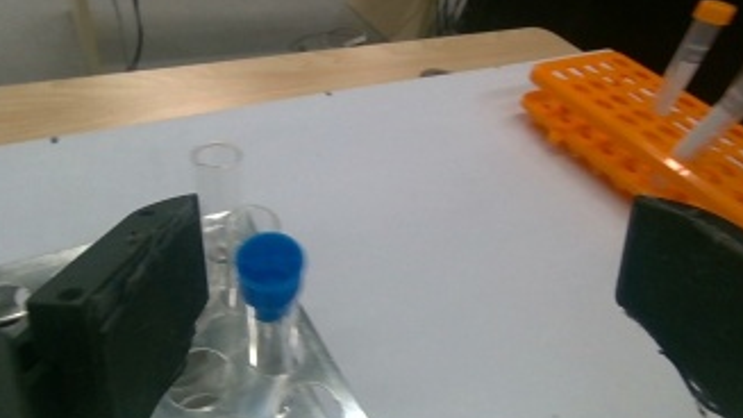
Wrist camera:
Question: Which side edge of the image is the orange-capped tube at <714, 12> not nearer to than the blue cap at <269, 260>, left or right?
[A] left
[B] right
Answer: A

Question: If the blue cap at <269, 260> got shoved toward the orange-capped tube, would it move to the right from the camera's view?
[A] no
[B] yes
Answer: B

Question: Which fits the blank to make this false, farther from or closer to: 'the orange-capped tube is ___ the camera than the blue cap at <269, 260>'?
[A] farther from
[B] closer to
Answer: B

